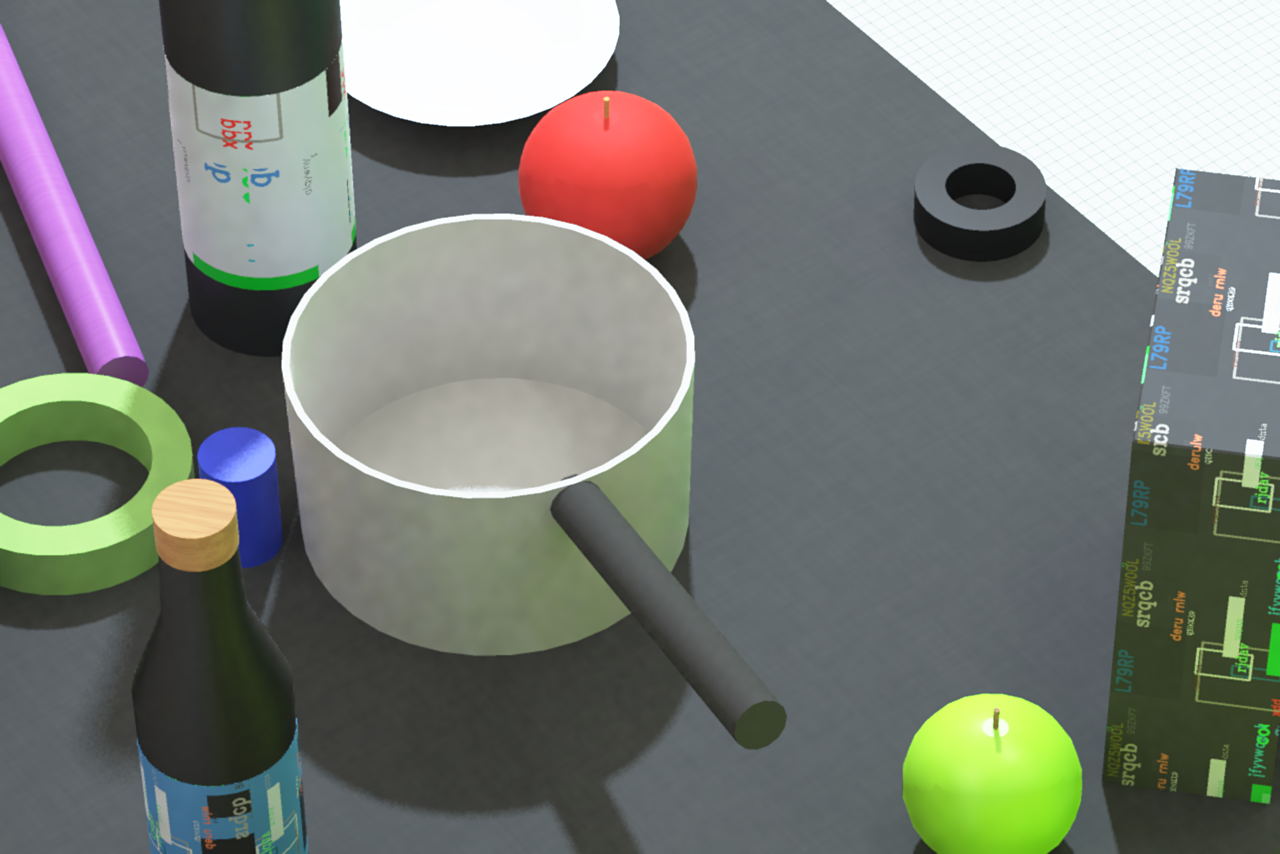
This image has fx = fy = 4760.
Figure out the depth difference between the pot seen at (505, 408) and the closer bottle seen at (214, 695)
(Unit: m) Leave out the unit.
0.33
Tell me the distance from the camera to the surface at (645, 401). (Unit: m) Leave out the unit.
2.05
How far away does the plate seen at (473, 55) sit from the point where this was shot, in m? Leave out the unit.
2.24
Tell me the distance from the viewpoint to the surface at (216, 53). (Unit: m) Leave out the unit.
1.98
